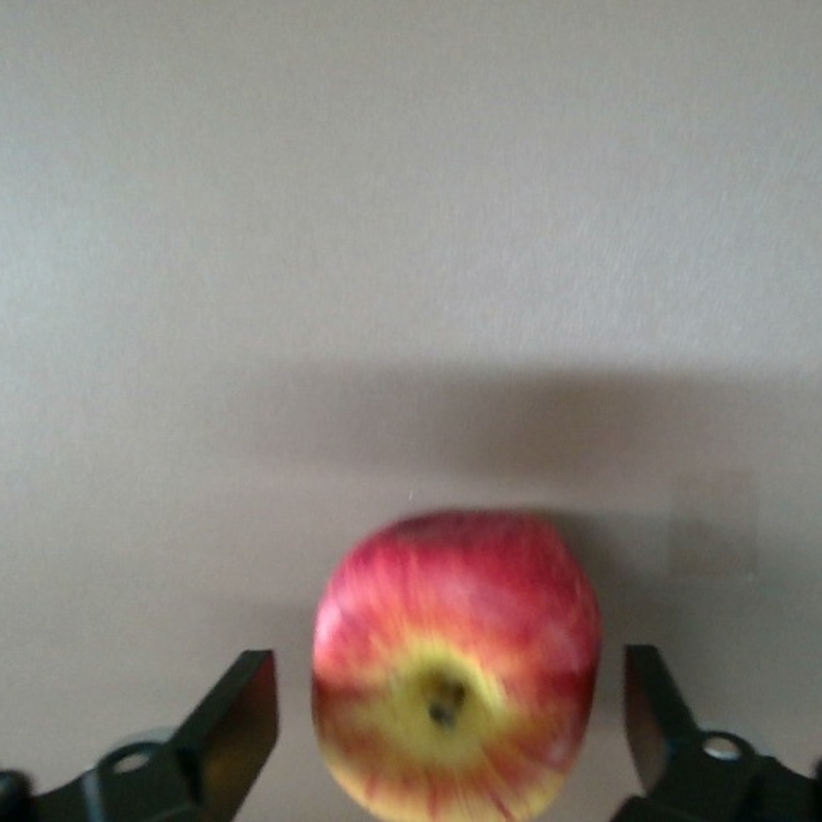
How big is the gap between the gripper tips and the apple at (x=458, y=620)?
4.0 cm

